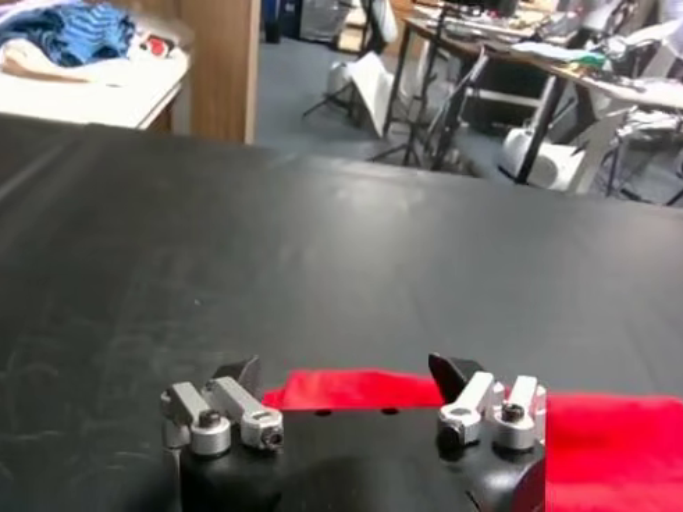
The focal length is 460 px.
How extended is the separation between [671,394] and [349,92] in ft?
11.707

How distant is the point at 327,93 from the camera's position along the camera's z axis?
3662 mm

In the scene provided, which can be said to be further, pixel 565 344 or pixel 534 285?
pixel 534 285

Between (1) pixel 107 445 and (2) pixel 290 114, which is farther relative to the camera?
(2) pixel 290 114

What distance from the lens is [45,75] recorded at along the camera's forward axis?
61.7 cm

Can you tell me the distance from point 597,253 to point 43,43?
30.62 inches

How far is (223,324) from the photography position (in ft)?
0.967

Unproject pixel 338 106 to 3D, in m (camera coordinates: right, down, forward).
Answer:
(-0.025, -1.189, 3.642)

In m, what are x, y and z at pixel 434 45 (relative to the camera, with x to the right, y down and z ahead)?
(0.448, -1.016, 2.214)

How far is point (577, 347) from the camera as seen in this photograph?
0.347 meters

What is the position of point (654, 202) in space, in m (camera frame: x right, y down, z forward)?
(2.010, -0.344, 2.970)

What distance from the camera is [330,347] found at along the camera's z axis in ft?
0.972

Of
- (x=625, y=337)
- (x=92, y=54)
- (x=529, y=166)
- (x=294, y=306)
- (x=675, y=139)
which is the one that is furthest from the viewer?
(x=529, y=166)

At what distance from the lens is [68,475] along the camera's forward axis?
7.77 inches

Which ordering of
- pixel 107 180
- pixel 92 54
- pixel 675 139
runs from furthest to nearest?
pixel 675 139, pixel 92 54, pixel 107 180

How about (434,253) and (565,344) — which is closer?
(565,344)

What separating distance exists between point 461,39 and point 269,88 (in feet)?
6.602

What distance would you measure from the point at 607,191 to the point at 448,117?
4.792 feet

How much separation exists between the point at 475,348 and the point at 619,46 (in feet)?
8.533

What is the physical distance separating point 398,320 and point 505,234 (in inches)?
8.23

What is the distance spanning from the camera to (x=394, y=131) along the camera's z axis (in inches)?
132.13

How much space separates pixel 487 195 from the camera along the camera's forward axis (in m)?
0.556

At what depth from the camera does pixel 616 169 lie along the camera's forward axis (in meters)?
3.264
